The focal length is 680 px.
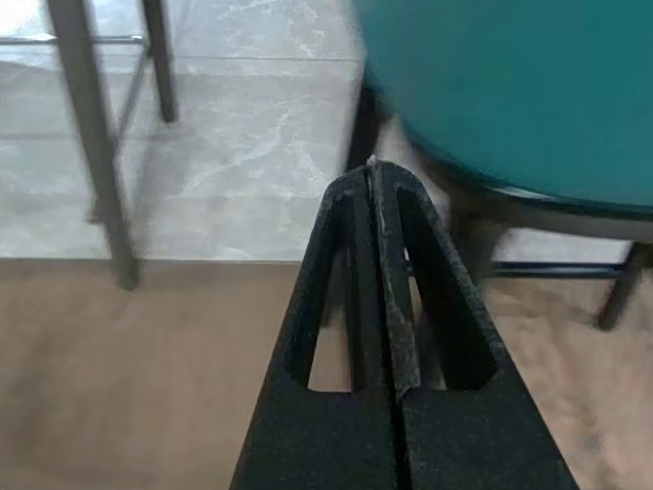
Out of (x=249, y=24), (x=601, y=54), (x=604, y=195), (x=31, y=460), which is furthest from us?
(x=249, y=24)

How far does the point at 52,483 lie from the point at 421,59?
0.708m

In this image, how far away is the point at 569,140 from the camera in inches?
11.24

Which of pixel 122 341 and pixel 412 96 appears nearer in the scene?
pixel 412 96

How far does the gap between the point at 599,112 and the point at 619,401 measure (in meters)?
0.747

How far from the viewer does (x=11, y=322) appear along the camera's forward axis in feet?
3.120

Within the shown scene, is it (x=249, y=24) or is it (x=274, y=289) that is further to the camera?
(x=249, y=24)

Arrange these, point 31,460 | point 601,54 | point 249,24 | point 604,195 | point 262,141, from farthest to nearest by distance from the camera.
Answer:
point 249,24, point 262,141, point 31,460, point 604,195, point 601,54

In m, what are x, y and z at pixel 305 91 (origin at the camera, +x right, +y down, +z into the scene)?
(-0.044, -0.322, 1.414)

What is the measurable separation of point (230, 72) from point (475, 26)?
1240mm

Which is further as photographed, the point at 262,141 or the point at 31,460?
the point at 262,141

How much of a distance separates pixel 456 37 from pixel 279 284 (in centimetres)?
77.6

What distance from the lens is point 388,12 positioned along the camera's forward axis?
13.01 inches

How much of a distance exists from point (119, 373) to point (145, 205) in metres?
0.329

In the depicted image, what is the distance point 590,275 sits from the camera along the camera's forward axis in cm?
91.4

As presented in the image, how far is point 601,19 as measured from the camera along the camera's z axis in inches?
9.37

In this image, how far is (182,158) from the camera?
1232 millimetres

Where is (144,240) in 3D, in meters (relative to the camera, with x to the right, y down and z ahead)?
(-0.288, -0.008, 1.077)

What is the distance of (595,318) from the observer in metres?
1.011

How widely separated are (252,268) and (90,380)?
28.6 cm

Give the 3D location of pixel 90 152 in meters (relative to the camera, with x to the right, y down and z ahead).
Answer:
(-0.290, -0.114, 0.829)

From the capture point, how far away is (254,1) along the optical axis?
169.5cm

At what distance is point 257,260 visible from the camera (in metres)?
1.061
